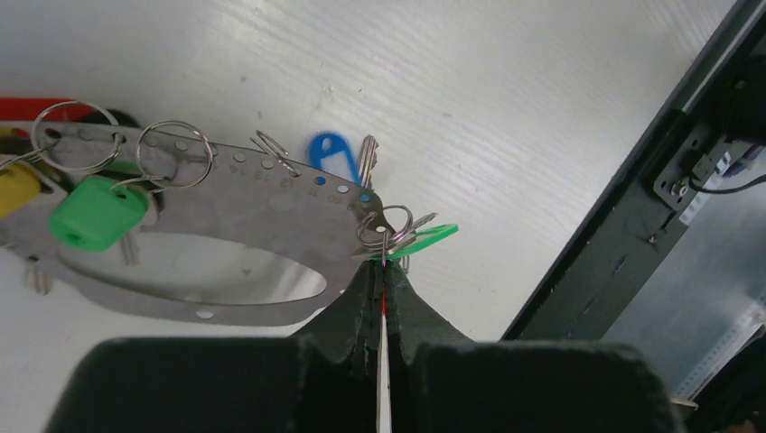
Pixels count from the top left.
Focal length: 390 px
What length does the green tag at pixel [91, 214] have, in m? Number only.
0.033
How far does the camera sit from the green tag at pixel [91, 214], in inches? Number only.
5.6
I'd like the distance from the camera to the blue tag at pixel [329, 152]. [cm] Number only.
20.1
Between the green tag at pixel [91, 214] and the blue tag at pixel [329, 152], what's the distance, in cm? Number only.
10.3
